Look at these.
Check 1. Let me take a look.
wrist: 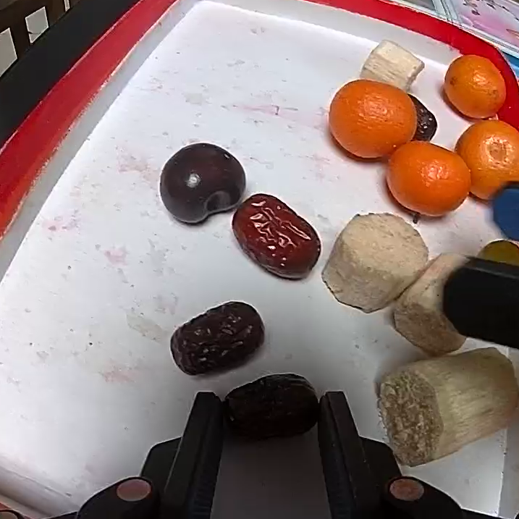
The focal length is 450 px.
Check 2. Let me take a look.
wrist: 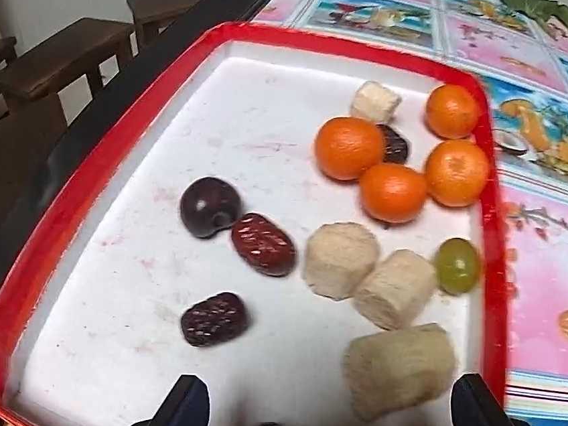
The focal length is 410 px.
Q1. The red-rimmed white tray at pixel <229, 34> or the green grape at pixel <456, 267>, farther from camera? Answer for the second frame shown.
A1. the red-rimmed white tray

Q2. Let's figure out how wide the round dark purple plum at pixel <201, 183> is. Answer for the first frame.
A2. Something like 3.0 cm.

